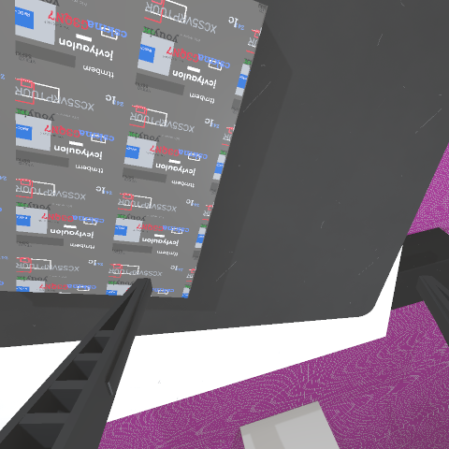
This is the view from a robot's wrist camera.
(1) How far is the book laterally from where the fingertips are?
1: left 4.4 inches
2: right 4.4 inches
Solution: 1
(2) Measure the sideways offset of the surface at <361, 221> from the jaws.
1: right 3.8 inches
2: left 3.8 inches
Solution: 1
(3) Am I, at my fingertips, closer than 2.9 inches to the surface at <105, 13>?
1: No
2: Yes
Solution: 1
(4) After going 2.2 inches forward, am I still short of the book?
1: No
2: Yes
Solution: 2
(5) left or right for the surface at <209, 387>
1: right
2: left
Solution: 2
(6) Still short of the surface at <361, 221> after the jaws advance 10 inches straight ahead?
1: No
2: Yes
Solution: 1
(7) Along the gripper's pointing direction, how far is the fingertip plane from the surface at <209, 387>?
1: 12.8 inches
2: 6.7 inches
Solution: 2
